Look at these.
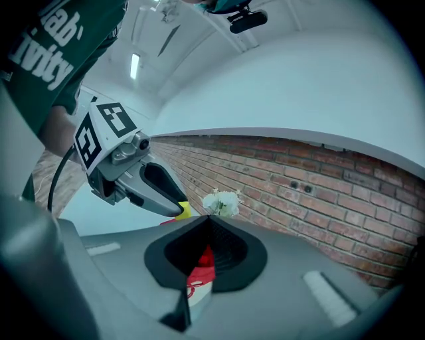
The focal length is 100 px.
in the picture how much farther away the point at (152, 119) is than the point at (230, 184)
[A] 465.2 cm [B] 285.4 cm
[B]
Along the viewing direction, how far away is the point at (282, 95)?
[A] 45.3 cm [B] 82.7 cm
[A]
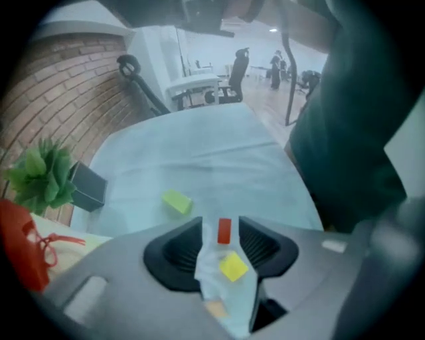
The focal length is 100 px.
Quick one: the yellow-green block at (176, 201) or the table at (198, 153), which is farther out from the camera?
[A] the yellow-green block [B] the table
[B]
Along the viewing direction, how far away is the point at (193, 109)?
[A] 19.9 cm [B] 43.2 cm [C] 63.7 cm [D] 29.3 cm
[B]
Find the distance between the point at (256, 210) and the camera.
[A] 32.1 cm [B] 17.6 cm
[B]
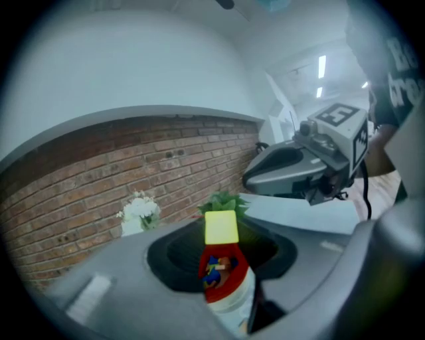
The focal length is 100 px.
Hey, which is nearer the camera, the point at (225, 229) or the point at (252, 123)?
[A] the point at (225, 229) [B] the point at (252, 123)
[A]
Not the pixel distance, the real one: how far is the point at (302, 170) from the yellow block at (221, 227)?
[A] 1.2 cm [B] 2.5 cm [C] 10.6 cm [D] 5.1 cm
[C]
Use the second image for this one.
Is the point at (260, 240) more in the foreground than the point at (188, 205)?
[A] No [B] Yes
[B]
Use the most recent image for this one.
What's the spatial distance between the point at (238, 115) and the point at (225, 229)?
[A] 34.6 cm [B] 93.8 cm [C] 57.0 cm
[B]
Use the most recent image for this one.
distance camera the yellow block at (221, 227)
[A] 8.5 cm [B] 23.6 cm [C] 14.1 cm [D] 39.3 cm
[A]
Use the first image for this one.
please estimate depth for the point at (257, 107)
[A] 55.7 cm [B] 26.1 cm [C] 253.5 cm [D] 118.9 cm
[A]
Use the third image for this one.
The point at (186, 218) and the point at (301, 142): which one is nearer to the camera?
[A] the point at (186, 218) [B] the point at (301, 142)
[B]
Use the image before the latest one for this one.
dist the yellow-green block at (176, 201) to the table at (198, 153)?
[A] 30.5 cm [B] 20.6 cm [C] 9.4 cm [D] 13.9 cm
[D]
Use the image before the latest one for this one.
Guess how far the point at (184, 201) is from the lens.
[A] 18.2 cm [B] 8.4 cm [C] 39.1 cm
[A]
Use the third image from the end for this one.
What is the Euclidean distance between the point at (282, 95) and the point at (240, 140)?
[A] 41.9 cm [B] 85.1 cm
[A]
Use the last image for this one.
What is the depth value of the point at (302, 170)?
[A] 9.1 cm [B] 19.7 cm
[A]
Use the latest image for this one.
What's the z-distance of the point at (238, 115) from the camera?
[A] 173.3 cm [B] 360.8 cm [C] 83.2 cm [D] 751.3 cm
[C]
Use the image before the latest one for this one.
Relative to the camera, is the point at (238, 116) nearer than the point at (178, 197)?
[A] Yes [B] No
[B]
